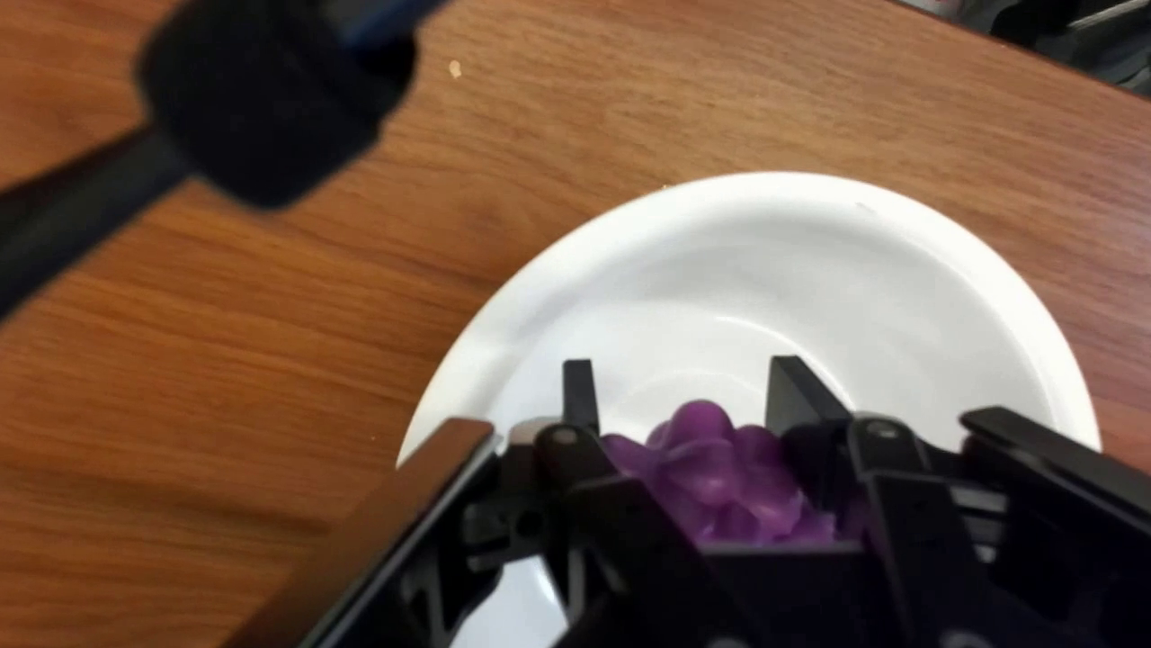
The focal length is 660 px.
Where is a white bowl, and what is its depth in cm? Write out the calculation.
Position in the image: (745, 268)
Endpoints: (475, 318), (1045, 308)
Span in pixels = √((1045 - 475)² + (318 - 308)²) = 570 px
Actual span ≈ 15.6 cm
Distance from the camera = focal length × actual span / span in pixels = 660 × 15.6 / 570 = 18.1 cm
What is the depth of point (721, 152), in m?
0.241
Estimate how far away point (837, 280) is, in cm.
19.4
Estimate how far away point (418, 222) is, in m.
0.230
